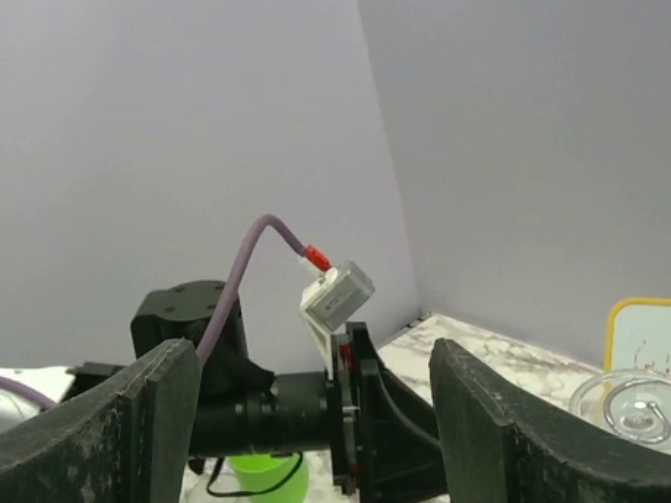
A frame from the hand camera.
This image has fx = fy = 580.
Depth difference? the surface at (471, 69) vs. the surface at (12, 0).
Around 154 mm
Along the viewing direction, how far away is the surface at (63, 43)?
Around 707 mm
What's the straight distance from the surface at (566, 322) over to the surface at (604, 126)?
Around 319 mm
quick check: the surface at (604, 126) or the surface at (369, 217) closer to cam?
The surface at (604, 126)
Q: distance between the surface at (611, 253) and the surface at (369, 217)?
Around 422 mm
the surface at (566, 322) further than 1800 mm from cam
No
The surface at (611, 253) — depth?
Around 767 mm
